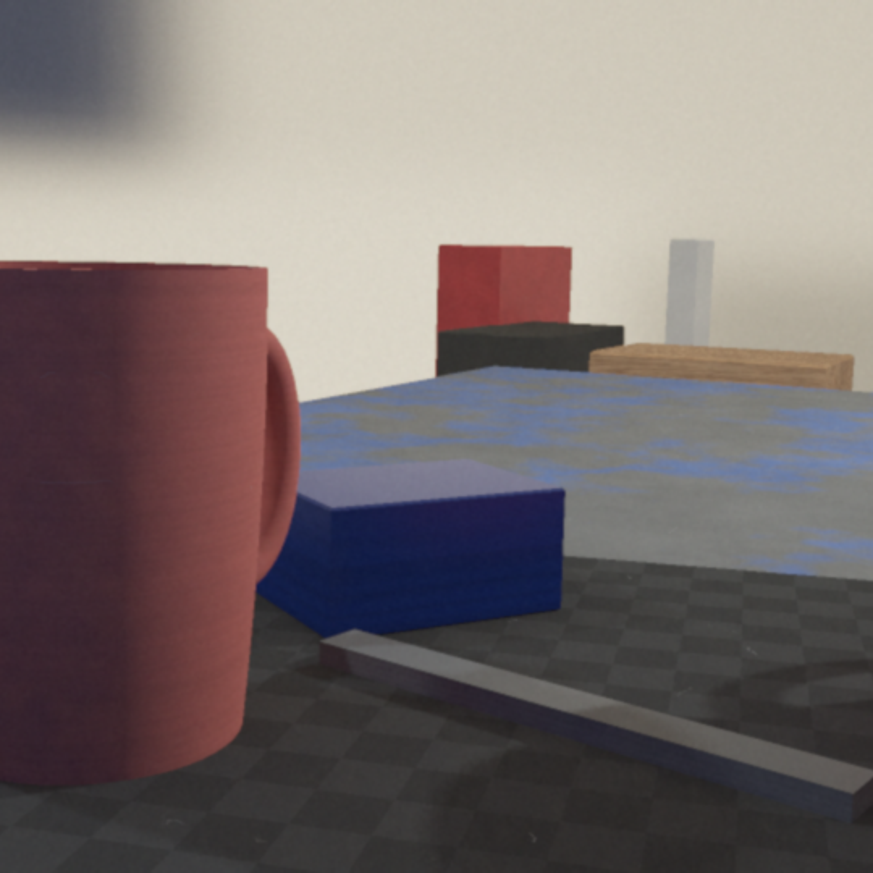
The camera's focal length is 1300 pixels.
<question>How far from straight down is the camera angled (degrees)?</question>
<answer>81</answer>
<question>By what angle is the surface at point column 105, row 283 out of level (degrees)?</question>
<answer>90</answer>
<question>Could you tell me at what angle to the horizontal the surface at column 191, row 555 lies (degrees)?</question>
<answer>87</answer>
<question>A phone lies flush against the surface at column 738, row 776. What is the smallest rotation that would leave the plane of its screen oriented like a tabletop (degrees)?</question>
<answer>90</answer>
